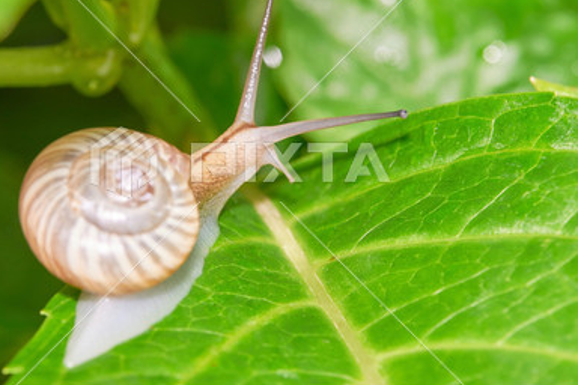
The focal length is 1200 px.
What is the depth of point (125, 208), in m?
0.115
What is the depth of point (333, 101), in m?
0.147
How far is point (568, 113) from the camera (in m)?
0.109
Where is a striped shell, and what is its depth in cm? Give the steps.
Position in the image: (110, 209)
Edges: (21, 194), (197, 226)
Size in the image = √((197 - 21)² + (226 - 194)²) = 179 px
Real size ≈ 1.7 cm
Depth = focal length · real size / size in the image = 1200 · 1.7 / 179 = 11.4 cm
